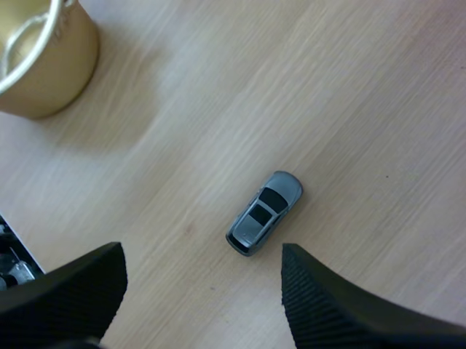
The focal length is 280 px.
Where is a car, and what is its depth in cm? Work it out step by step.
Position in the image: (264, 211)
Endpoints: (235, 249), (293, 176)
Size in pixels = √((293 - 235)² + (249 - 176)²) = 93 px
Physical size ≈ 6.7 cm
Distance = focal length · physical size / size in pixels = 280 · 6.7 / 93 = 20.2 cm
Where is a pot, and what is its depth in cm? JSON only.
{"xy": [45, 59], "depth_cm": 22.5}
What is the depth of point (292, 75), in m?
0.230
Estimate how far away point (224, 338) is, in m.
0.207
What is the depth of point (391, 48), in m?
0.214
